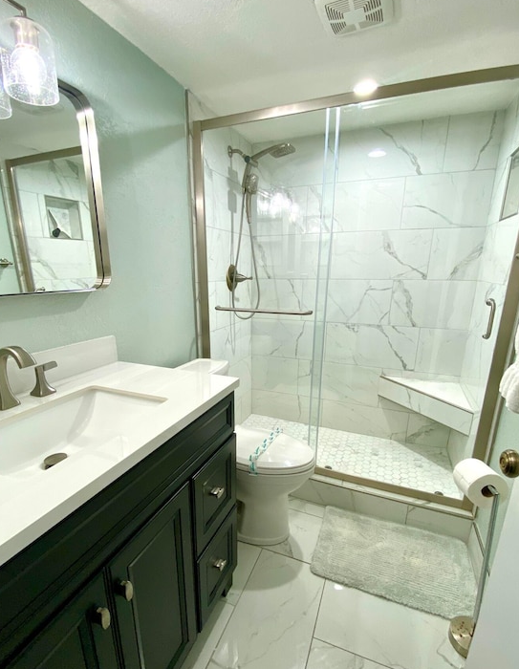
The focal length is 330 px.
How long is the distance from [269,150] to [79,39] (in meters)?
1.26

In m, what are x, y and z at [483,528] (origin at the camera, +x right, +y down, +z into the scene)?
(1.03, 0.90, 1.50)

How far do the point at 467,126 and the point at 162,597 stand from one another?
270cm

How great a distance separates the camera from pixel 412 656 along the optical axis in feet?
3.72

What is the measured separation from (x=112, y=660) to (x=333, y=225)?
2.40 metres

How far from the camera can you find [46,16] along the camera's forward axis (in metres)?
1.02

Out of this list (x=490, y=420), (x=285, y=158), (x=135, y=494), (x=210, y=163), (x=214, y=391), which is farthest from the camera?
(x=285, y=158)

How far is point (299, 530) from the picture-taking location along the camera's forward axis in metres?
1.68

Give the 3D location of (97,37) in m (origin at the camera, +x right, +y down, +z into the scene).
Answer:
(-0.58, -1.05, 1.19)

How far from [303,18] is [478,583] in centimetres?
231

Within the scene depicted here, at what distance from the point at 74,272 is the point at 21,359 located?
420 millimetres

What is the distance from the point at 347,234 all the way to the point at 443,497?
1.72 metres

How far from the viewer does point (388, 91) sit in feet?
4.72

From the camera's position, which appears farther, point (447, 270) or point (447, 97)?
point (447, 270)

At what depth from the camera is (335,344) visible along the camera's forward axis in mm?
2490

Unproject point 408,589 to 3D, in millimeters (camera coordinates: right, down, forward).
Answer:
(637, 1096, 1371)

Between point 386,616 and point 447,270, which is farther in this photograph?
point 447,270

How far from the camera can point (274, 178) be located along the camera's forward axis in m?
2.30

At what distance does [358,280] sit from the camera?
93.4 inches

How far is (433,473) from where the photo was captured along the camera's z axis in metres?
1.96

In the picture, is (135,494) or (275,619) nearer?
(135,494)

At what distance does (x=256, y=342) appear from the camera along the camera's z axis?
100 inches

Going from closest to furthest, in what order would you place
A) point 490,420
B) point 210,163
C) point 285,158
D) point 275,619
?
point 275,619, point 490,420, point 210,163, point 285,158
